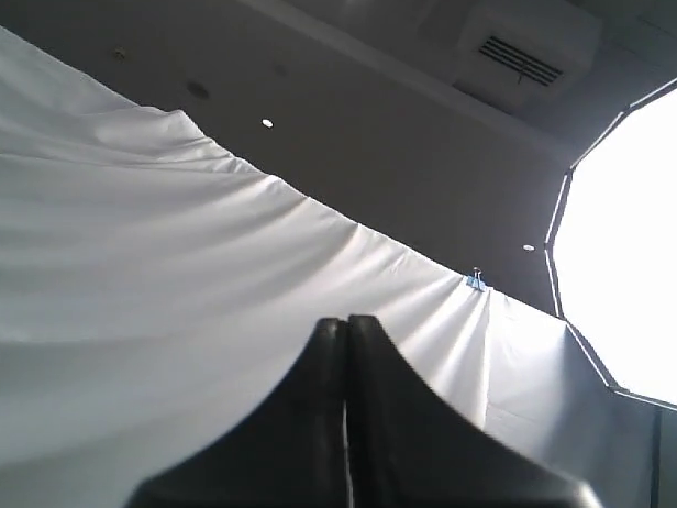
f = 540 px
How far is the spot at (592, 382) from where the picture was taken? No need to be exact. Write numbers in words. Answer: one hundred thirty-five centimetres
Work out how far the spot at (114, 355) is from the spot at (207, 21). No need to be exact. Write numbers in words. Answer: two hundred sixty-four centimetres
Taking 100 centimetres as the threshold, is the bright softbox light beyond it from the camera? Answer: yes
